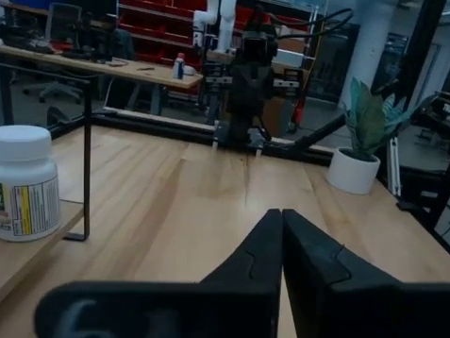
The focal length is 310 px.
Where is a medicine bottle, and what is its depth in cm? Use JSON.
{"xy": [22, 175], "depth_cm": 24.6}
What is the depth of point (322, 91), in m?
4.266
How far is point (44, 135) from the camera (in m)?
0.257
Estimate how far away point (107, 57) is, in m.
2.601
